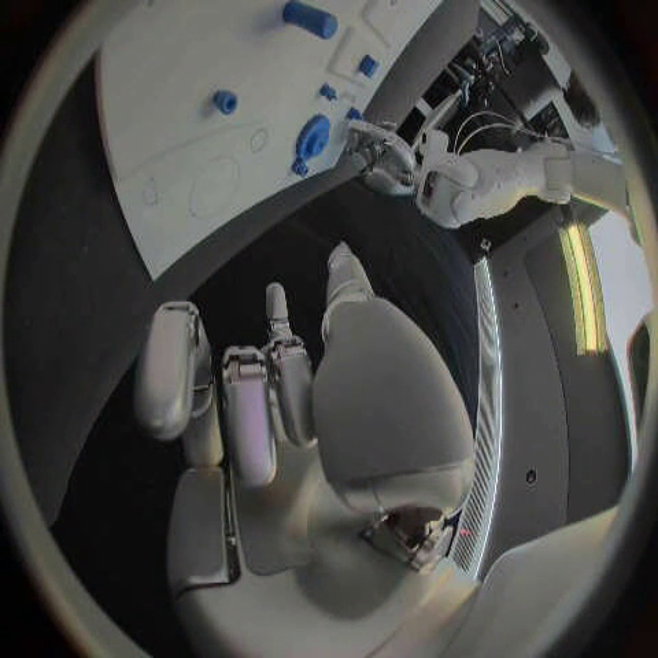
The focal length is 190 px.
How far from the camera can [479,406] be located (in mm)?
1181

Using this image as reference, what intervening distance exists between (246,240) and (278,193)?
0.090 meters

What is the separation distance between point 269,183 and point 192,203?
0.405 feet

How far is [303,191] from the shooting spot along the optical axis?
1.167 ft

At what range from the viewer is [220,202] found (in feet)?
0.565

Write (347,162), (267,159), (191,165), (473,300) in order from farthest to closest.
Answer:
(473,300), (347,162), (267,159), (191,165)

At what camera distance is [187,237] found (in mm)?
161

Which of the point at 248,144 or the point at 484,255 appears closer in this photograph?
the point at 248,144

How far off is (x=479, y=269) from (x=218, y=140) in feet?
10.789

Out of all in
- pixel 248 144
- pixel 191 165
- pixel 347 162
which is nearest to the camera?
pixel 191 165

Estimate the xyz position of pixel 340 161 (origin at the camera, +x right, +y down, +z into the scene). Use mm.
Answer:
(42, -326, 380)

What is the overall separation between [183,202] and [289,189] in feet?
0.721

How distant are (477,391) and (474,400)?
4.65 inches

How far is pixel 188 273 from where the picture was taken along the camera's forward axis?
0.220 meters

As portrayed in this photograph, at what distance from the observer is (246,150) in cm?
14.9

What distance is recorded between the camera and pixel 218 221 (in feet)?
0.631

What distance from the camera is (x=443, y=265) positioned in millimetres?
1516

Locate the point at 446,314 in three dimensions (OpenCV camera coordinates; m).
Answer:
(0.947, -0.088, 1.246)

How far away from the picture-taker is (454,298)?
4.699 ft

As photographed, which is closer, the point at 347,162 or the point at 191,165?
the point at 191,165

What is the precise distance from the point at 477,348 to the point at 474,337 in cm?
9.2

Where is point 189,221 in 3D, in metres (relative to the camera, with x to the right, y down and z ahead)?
(-0.138, -0.089, 0.150)

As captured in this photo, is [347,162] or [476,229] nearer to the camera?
[347,162]
